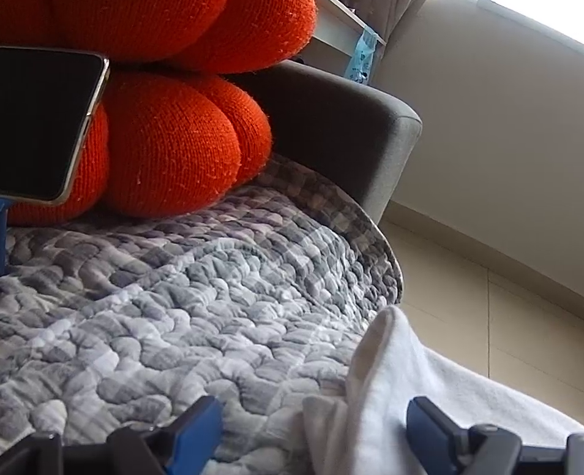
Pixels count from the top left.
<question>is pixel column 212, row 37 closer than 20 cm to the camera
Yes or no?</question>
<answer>No.</answer>
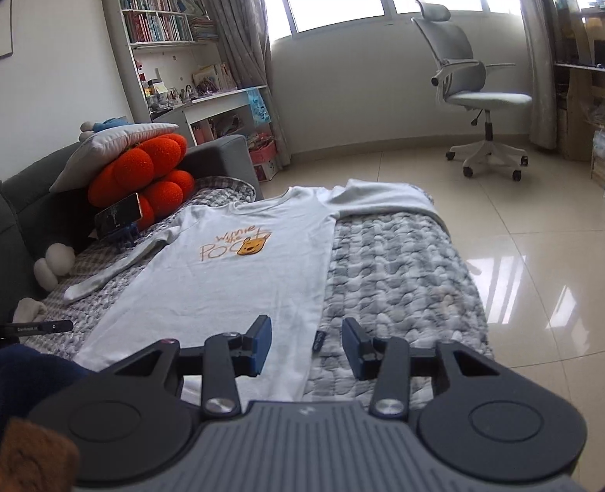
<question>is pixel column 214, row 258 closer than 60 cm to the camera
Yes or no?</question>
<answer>Yes.</answer>
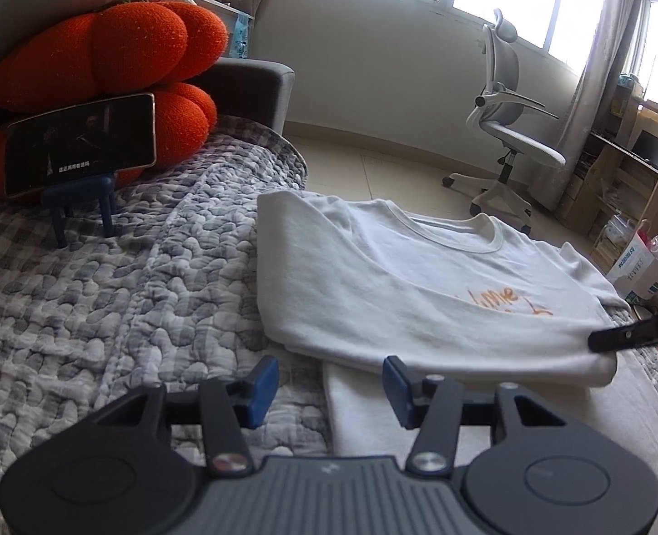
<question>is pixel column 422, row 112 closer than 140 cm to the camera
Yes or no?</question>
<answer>No.</answer>
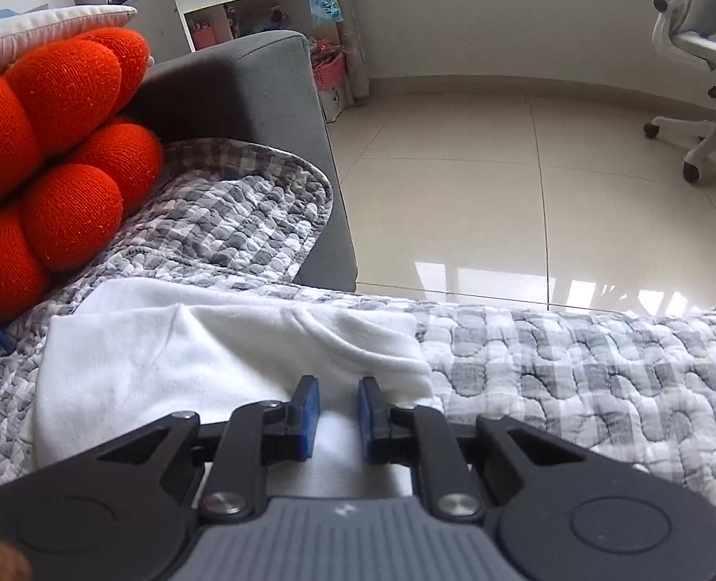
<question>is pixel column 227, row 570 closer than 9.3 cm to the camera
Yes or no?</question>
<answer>Yes.</answer>
